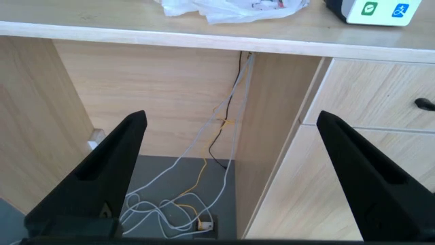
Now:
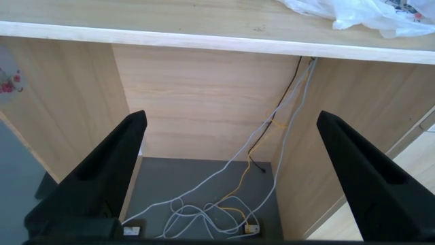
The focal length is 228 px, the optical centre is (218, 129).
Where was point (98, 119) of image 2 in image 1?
[34, 113]
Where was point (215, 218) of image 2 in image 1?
[169, 215]
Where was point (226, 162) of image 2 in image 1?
[189, 159]
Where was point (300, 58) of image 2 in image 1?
[240, 52]
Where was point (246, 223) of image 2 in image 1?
[198, 220]
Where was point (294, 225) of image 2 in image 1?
[241, 223]
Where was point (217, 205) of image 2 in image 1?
[174, 201]
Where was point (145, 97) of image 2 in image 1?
[97, 94]
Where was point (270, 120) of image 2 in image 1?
[225, 116]
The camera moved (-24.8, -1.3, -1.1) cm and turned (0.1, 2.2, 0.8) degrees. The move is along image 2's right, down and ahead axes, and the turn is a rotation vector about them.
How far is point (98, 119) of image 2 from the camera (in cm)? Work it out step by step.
Same point in image 1: (34, 113)
Lens distortion: small
Corrected for the turn = (34, 113) rotated by (-0.1, -2.2, -0.8) degrees = (19, 116)
Shift in x = 19 - 98 = -79 px
Pixels from centre = 19 - 218 = -199 px
Depth = (focal length × move right - pixels from centre × move ahead) / shift = (228 × (-24.8) - (-199) × (-1.1)) / (-79) = (-5654.4 - 218.9) / (-79) = -5873.3 / (-79) = 74.3 cm
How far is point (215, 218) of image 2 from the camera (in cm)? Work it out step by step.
Same point in image 1: (169, 215)
Lens distortion: small
Corrected for the turn = (169, 215) rotated by (-0.1, -2.2, -0.8) degrees = (161, 217)
Shift in x = 161 - 215 = -54 px
Pixels from centre = 161 - 218 = -57 px
Depth = (focal length × move right - pixels from centre × move ahead) / shift = (228 × (-24.8) - (-57) × (-1.1)) / (-54) = (-5654.4 - 62.7) / (-54) = -5717.1 / (-54) = 105.9 cm
